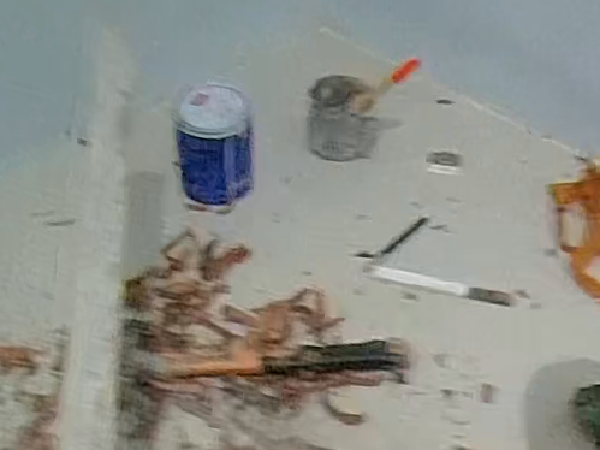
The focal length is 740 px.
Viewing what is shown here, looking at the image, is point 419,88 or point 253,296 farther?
point 419,88

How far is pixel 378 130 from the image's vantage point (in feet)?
3.54

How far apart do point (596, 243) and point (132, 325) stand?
0.61 meters

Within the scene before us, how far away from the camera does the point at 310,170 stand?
42.32 inches

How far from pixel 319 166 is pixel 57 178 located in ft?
1.23

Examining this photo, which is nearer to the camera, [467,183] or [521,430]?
[521,430]

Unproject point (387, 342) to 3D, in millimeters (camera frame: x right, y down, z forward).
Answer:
(99, 132, 839)

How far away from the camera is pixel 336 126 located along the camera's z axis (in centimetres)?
107.7

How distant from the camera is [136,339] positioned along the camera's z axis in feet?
2.68

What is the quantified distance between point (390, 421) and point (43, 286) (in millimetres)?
437

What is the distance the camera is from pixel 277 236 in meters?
0.97

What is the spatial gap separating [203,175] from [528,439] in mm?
510

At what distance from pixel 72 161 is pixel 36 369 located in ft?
1.07

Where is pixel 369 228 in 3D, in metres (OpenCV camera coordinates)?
(0.093, 0.004, 0.988)

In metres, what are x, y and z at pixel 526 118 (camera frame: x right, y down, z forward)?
(0.340, -0.161, 1.132)

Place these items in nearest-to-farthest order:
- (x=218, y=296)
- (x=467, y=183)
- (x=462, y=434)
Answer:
(x=462, y=434) < (x=218, y=296) < (x=467, y=183)

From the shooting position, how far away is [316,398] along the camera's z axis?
792 millimetres

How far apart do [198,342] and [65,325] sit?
156 mm

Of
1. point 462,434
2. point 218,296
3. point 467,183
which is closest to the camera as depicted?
point 462,434

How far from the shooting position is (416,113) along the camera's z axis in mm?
1145

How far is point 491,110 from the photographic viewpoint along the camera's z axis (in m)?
1.14

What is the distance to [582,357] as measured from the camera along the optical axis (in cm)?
84.7

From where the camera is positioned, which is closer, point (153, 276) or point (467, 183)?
point (153, 276)
